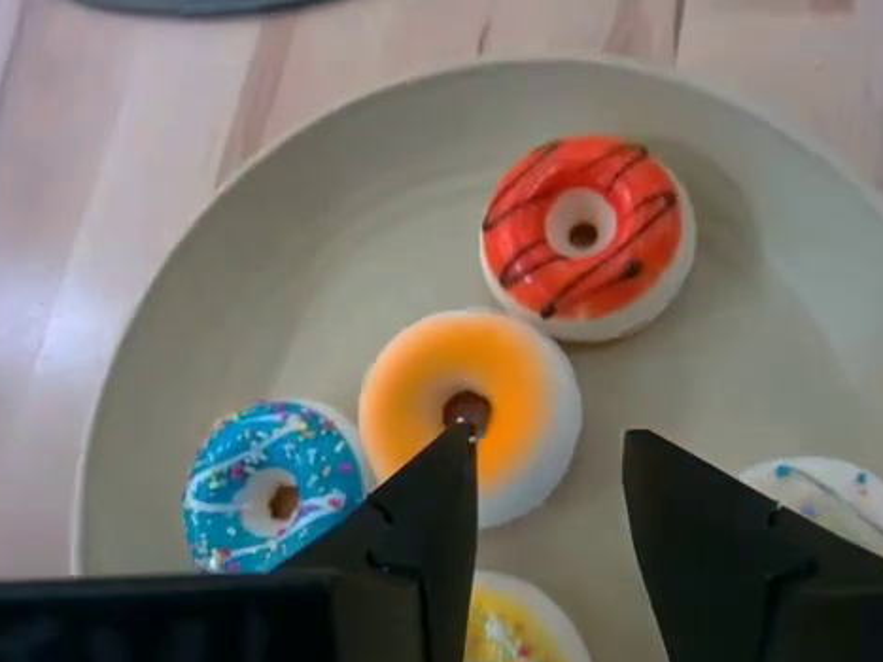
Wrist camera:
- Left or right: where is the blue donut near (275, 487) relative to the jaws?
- left
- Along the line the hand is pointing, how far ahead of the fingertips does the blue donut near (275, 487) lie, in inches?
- approx. 1.8 in
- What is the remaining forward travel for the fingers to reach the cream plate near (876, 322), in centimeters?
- approx. 4.5 cm
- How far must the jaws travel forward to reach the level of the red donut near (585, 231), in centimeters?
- approx. 7.4 cm
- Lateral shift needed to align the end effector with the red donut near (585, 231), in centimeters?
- 1.2 cm to the right
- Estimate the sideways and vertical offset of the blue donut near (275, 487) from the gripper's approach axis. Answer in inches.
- 2.8 in to the left, then 1.4 in down
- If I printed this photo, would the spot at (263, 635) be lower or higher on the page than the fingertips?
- lower
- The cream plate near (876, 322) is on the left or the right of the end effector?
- right
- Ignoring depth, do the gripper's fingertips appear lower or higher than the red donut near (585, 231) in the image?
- lower
